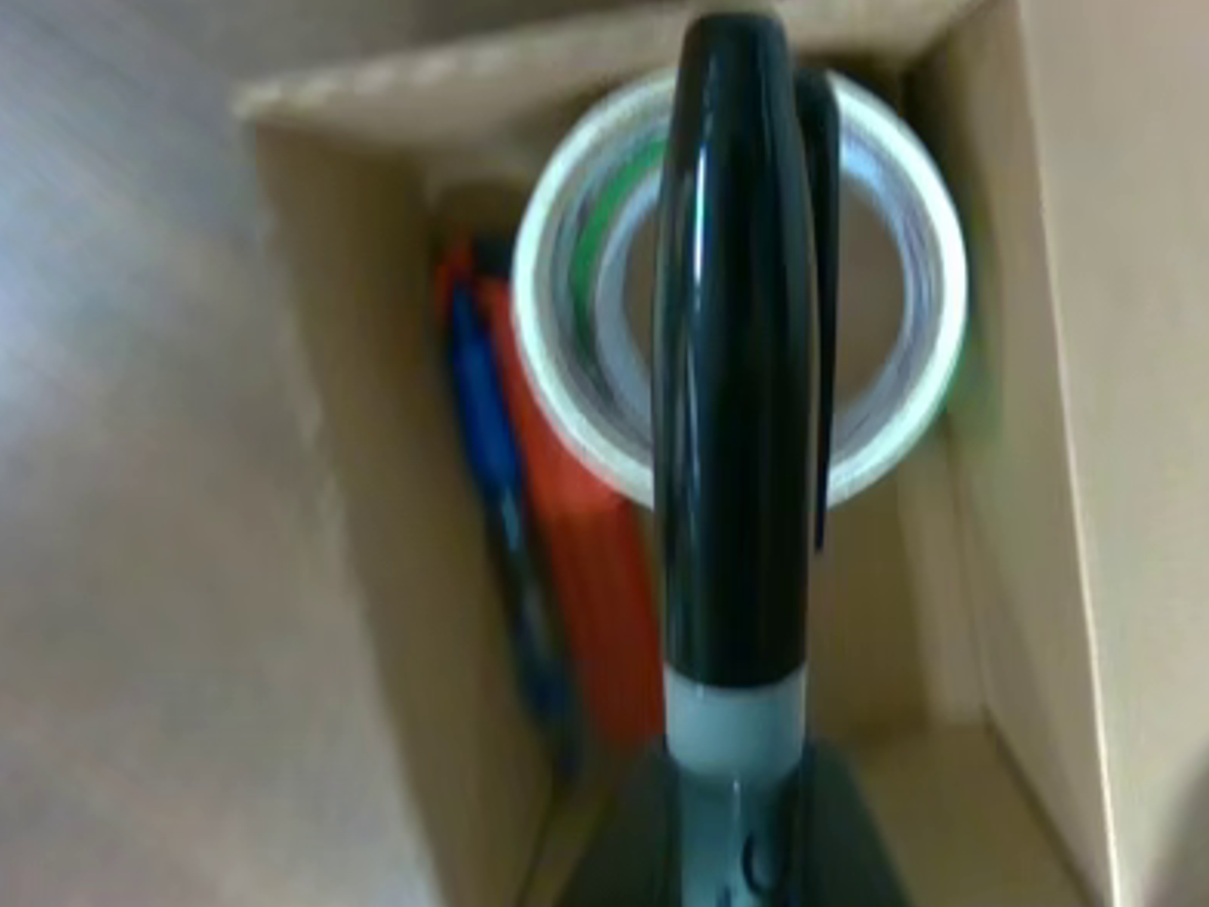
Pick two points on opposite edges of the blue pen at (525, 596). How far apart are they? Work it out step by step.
Physical size ≈ 14.3 cm
Endpoints: (454, 283), (567, 777)
Size in the image = √((567 - 454)² + (777 - 283)²) = 507 px
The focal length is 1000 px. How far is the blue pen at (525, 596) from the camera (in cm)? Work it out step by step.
Distance = focal length · physical size / size in the image = 1000 · 14.3 / 507 = 28.2 cm
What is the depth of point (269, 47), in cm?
25.9
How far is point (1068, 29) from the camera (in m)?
0.171
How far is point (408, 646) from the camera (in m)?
0.204
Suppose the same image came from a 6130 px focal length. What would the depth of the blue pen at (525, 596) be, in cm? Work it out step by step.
Distance = focal length · physical size / size in the image = 6130 · 14.3 / 507 = 172.9 cm
